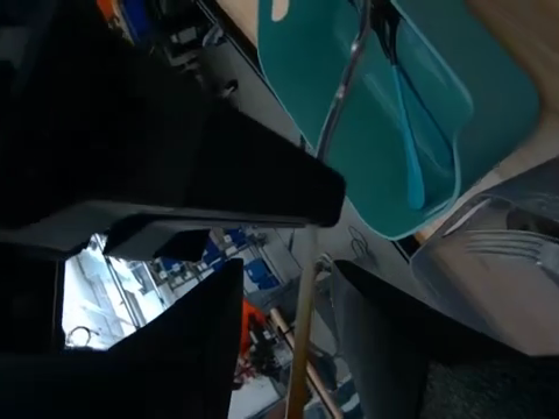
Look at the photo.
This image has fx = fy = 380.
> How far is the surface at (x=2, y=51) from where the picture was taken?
8.2 cm
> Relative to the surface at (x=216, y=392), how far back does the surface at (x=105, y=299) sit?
428.0 cm
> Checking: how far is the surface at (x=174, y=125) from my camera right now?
8.9 cm
